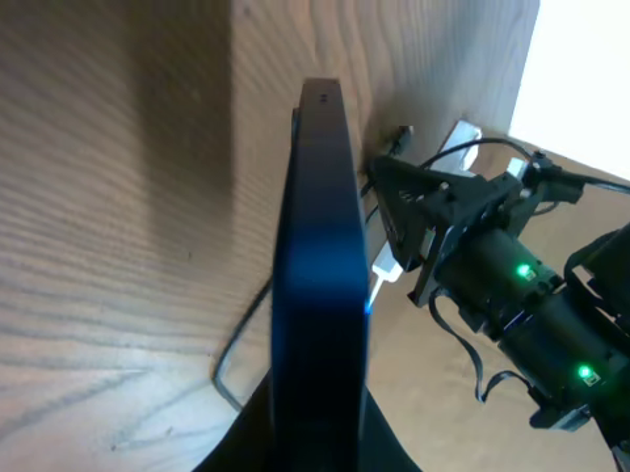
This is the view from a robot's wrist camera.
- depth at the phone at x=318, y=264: 2 inches
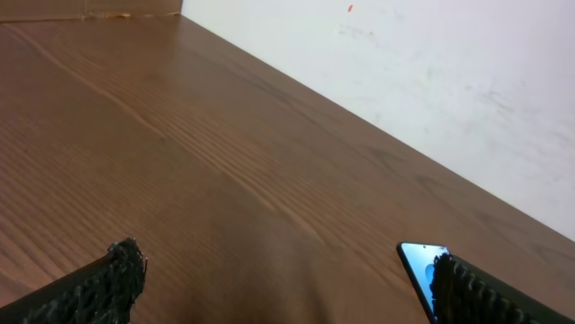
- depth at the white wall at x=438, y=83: 21 inches
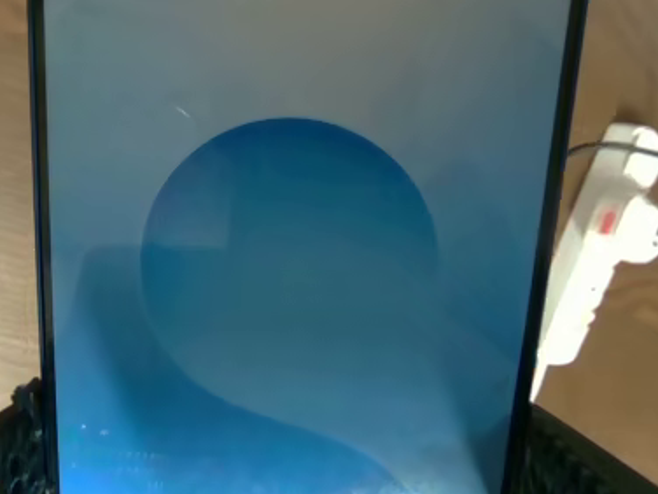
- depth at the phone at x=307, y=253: 3 inches
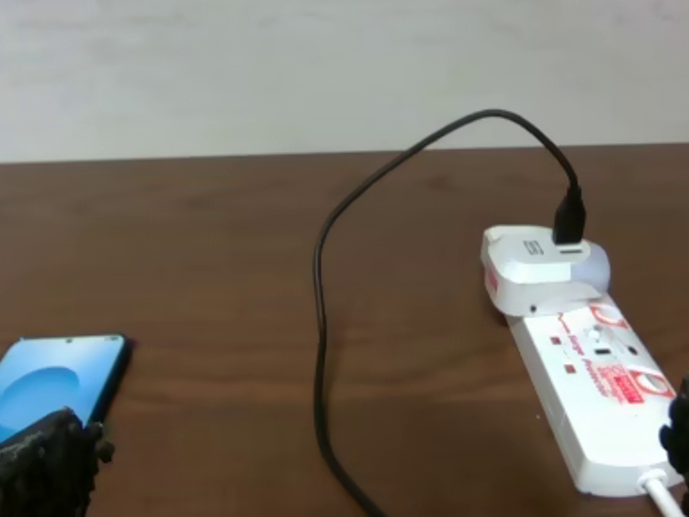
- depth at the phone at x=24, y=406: 12 inches
